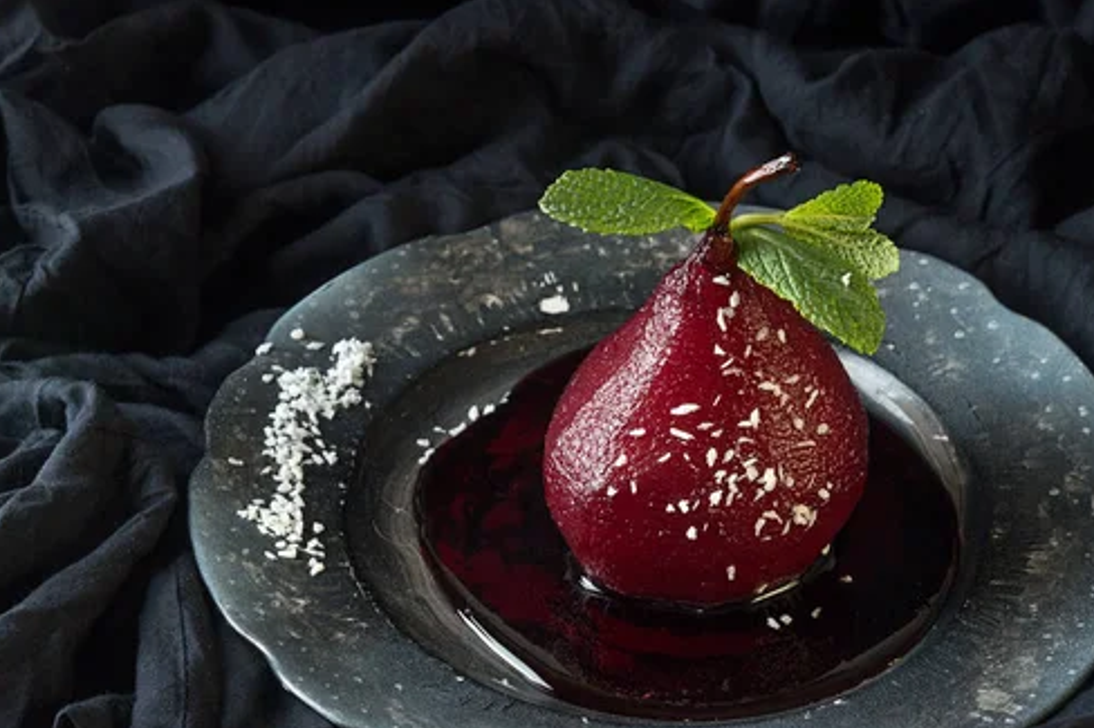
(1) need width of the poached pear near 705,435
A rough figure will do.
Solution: 7 cm.
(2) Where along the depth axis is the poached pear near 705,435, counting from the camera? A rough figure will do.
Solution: 81 cm.
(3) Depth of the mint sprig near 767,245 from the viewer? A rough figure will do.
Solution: 80 cm.
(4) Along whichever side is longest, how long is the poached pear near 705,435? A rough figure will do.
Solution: 10 cm.
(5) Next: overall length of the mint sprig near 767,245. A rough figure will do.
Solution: 8 cm.
